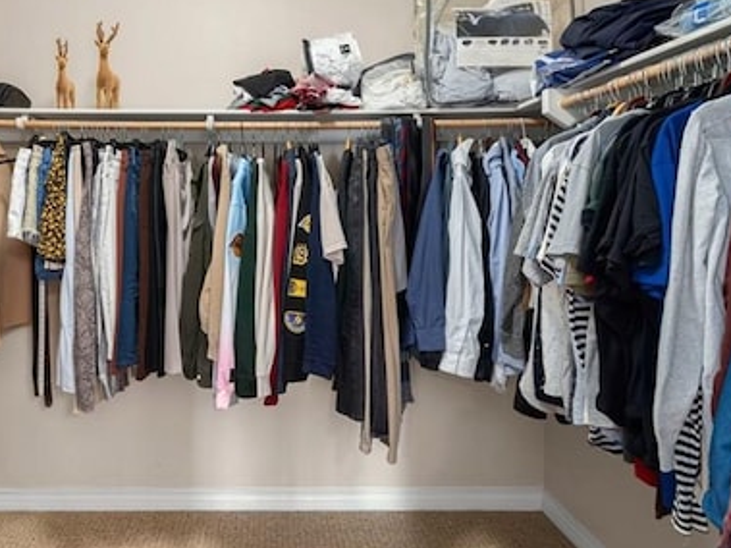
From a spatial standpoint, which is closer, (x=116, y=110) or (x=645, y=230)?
(x=645, y=230)

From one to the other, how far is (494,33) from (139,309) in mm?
1691

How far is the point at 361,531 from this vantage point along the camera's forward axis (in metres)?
2.54

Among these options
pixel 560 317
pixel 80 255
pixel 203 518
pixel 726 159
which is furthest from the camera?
pixel 203 518

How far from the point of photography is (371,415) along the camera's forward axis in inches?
82.0

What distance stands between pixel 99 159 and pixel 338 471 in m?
1.68

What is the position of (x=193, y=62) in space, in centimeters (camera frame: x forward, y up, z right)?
(244, 93, -76)

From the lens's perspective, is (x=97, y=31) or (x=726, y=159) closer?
(x=726, y=159)

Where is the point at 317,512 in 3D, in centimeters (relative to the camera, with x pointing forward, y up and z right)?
(266, -102, -23)

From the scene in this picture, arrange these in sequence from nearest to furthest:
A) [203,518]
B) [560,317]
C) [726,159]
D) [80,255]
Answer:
[726,159] → [560,317] → [80,255] → [203,518]

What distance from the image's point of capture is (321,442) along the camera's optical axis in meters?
2.67

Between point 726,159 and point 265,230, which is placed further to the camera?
point 265,230

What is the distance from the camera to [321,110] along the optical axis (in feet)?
7.18

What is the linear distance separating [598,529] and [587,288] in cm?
140

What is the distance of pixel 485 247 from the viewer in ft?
6.99

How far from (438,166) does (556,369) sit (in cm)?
81

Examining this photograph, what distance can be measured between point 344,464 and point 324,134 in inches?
56.7

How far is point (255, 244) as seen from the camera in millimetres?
2042

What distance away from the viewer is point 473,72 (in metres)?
2.29

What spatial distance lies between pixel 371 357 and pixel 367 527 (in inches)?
35.6

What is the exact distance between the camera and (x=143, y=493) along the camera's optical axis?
8.38ft

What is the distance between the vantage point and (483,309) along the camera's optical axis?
2098mm

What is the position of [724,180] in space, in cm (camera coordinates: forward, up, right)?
(119, 18, 64)
